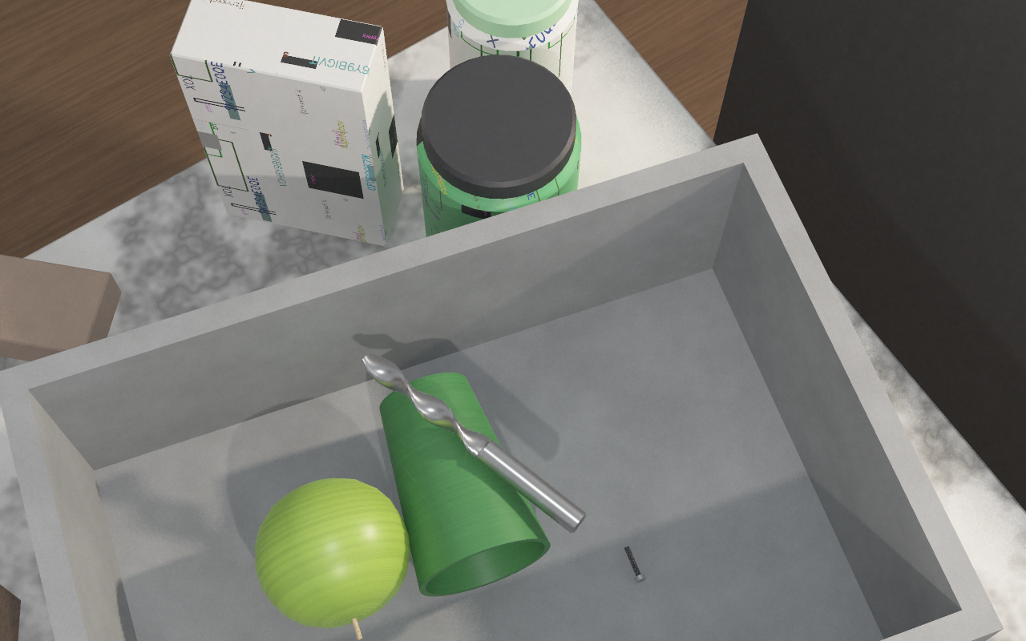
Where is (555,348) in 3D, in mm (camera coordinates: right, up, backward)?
(23, -15, -797)

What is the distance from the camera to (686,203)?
28.71 inches

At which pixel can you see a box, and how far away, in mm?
(293,115), 714 mm

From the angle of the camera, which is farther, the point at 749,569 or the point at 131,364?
the point at 749,569

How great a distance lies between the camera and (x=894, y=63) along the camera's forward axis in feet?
3.294

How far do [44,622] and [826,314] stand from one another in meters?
0.418

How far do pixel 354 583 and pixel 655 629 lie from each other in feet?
0.527

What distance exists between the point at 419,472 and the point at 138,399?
142 millimetres

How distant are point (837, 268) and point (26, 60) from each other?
1.169m

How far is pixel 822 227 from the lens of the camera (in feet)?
4.030

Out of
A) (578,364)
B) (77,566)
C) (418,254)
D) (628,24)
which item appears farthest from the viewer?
(628,24)

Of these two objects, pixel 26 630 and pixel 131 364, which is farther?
pixel 26 630

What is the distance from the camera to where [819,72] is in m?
1.098

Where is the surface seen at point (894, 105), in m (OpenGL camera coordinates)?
(0.271, 0.153, -1.032)

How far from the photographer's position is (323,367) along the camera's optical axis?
29.61 inches

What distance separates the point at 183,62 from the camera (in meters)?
0.692

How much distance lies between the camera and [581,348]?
0.797 m

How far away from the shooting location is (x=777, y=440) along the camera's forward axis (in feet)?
2.545
